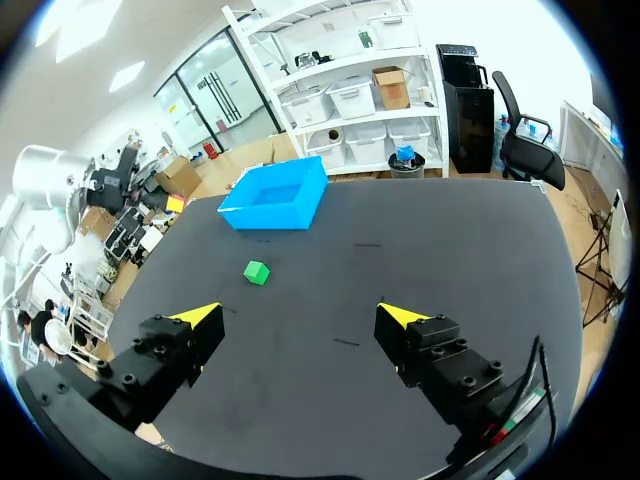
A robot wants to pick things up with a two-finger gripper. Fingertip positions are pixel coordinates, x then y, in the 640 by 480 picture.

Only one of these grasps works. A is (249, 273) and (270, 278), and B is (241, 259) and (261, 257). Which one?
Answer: A

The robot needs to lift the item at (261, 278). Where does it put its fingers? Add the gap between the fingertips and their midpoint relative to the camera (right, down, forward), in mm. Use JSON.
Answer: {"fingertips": [[251, 288], [267, 263]], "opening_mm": 56, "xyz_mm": [-89, 77, 373]}

